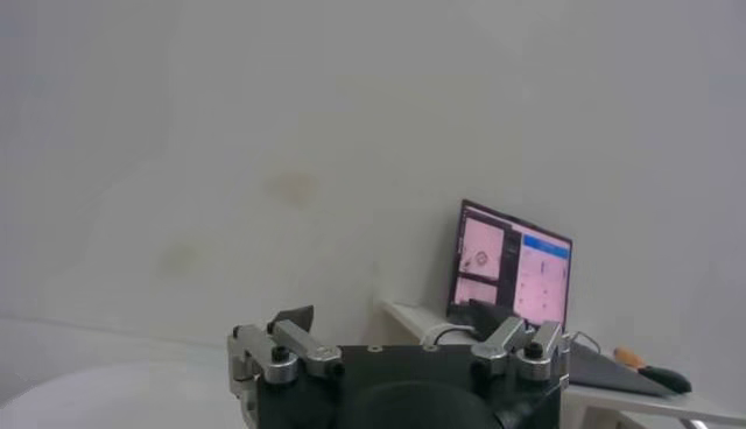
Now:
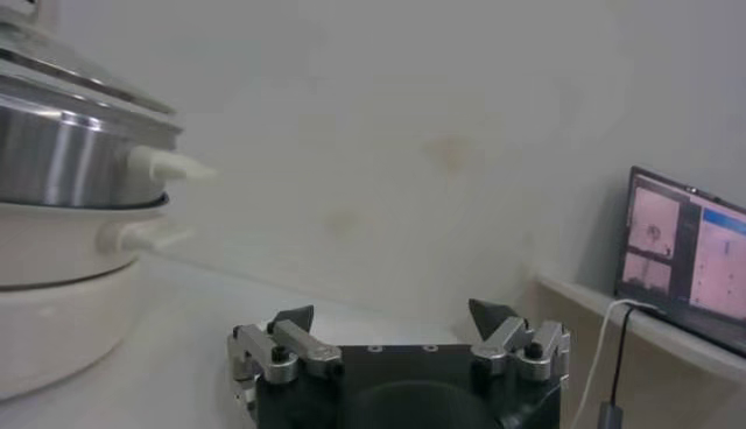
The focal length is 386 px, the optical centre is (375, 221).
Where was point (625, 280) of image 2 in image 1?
[456, 302]
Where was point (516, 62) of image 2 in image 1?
[357, 103]
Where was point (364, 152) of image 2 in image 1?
[202, 187]
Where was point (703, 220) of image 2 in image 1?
[523, 245]
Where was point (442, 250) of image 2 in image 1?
[289, 282]
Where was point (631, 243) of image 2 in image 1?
[462, 268]
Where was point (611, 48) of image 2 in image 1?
[443, 94]
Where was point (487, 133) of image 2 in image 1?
[331, 169]
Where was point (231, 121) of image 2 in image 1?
[43, 155]
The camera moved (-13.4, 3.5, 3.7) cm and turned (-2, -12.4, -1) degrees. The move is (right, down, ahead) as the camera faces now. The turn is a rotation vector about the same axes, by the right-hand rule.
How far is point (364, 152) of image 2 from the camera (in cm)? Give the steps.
In image 1: (202, 187)
Lens distortion: small
Without the rotation = (202, 187) rotated by (2, 12.4, 1) degrees = (295, 174)
Disparity in x = 295 − 364 = -69 px
Pixels from centre = 295 − 375 = -80 px
Depth = (focal length × move right − pixels from centre × move ahead) / disparity = (386 × (-13.4) − (-80) × 3.7) / (-69) = (-5172.4 − (-296)) / (-69) = -4876.4 / (-69) = 70.7 cm
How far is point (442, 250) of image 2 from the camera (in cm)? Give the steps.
In image 1: (289, 282)
Lens distortion: small
Without the rotation = (289, 282) rotated by (2, 12.4, 1) degrees = (373, 266)
Disparity in x = 373 − 442 = -69 px
Pixels from centre = 373 − 375 = -2 px
Depth = (focal length × move right − pixels from centre × move ahead) / disparity = (386 × (-13.4) − (-2) × 3.7) / (-69) = (-5172.4 − (-7.4)) / (-69) = -5165 / (-69) = 74.9 cm
